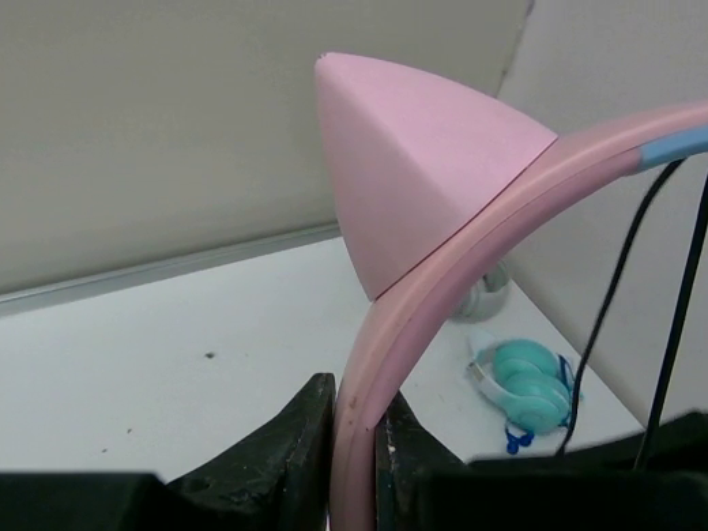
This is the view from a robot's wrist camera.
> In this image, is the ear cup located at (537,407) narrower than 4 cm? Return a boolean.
False
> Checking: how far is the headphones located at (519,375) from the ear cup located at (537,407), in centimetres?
5.1 cm
